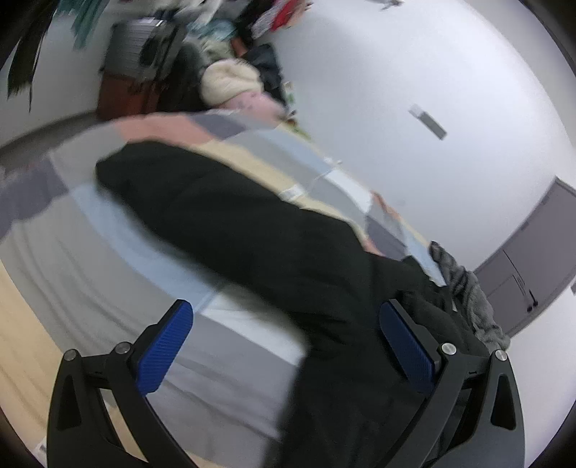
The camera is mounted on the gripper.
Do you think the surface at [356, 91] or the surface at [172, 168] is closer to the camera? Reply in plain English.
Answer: I'd say the surface at [172, 168].
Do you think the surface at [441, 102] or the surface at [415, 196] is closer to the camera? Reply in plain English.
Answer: I'd say the surface at [441, 102].
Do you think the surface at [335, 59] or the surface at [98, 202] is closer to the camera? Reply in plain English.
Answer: I'd say the surface at [98, 202].
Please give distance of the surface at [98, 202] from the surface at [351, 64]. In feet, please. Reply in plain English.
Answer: That's roughly 6 ft.
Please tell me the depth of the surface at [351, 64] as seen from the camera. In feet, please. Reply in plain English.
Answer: Somewhere near 4 ft.
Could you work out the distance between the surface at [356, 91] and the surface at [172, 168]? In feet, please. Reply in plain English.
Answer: Around 5 ft.
